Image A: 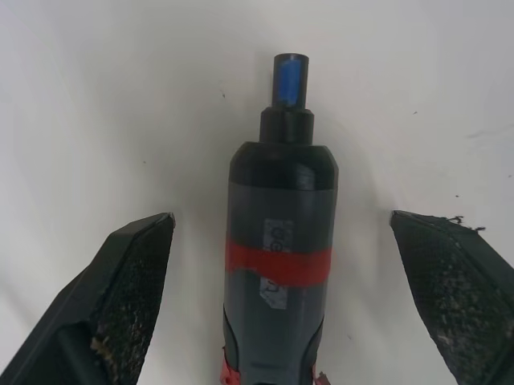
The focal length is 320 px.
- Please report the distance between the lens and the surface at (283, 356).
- Looks like 9 cm.
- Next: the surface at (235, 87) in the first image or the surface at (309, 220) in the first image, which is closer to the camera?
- The surface at (309, 220) in the first image sits closer.
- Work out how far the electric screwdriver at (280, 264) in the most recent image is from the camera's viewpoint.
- Depth: 8 cm.
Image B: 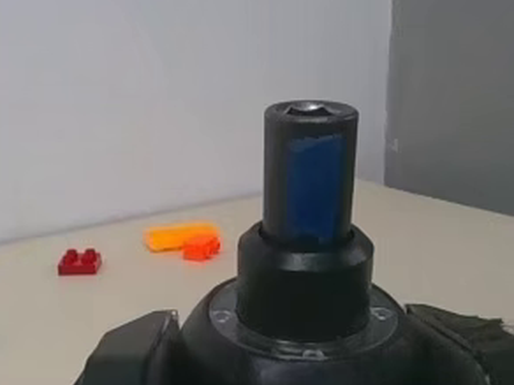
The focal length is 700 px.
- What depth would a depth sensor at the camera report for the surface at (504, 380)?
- It's 7 cm away.
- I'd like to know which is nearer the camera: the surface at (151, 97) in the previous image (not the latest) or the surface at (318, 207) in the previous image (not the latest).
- The surface at (318, 207) in the previous image (not the latest) is closest.
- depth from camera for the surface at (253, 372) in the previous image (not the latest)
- It's roughly 9 cm from the lens.
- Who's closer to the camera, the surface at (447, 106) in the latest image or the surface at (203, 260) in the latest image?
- The surface at (203, 260) in the latest image is nearer the lens.
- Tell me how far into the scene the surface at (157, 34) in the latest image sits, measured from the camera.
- 70 cm.
